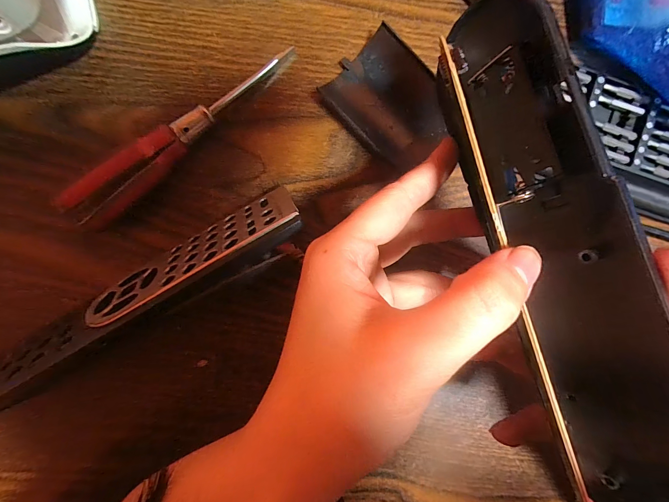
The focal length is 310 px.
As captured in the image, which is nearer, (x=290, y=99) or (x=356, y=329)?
(x=356, y=329)

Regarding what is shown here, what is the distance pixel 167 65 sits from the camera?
0.168 metres

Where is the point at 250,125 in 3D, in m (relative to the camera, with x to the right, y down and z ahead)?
(-0.047, -0.070, 0.171)

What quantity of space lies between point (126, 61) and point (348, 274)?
17.3 centimetres

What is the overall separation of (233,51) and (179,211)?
9.3cm

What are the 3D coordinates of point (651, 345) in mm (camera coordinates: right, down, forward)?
(96, 29, 93)

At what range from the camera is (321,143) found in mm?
175

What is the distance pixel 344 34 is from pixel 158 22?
102 mm

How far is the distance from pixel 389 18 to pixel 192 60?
0.369ft

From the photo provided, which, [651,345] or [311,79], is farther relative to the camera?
[311,79]

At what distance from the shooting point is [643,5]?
165 millimetres

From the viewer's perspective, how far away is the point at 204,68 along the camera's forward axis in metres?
0.170

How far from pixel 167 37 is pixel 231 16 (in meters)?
0.037

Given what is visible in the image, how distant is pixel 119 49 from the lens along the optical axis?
0.167 metres

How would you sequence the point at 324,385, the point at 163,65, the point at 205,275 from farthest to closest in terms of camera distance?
the point at 163,65, the point at 205,275, the point at 324,385

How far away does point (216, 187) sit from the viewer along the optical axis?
6.81 inches

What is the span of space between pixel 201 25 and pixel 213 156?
72mm

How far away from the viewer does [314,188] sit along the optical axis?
0.176 meters

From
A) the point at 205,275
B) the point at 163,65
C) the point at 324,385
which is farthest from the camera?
the point at 163,65

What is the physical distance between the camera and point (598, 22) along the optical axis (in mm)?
167

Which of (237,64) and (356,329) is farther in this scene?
(237,64)

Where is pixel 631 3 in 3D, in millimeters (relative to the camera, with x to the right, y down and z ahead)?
(159, -133, 165)

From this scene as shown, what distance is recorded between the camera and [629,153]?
0.565ft
